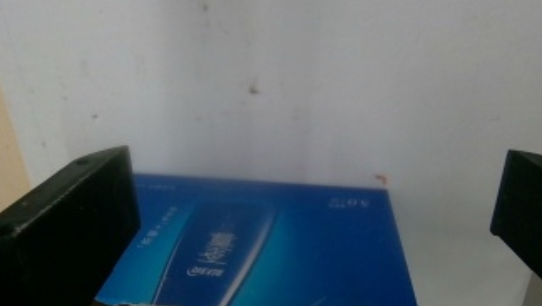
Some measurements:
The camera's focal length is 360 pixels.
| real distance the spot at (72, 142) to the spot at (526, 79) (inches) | 15.7 |
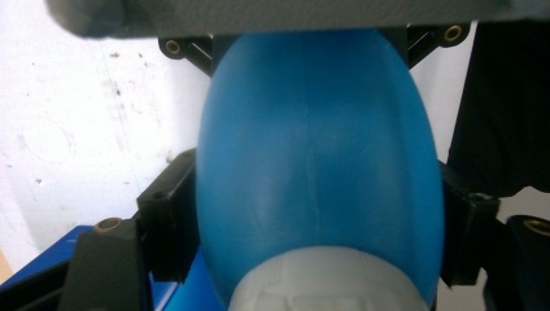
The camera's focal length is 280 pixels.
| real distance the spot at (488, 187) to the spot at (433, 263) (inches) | 14.3 |
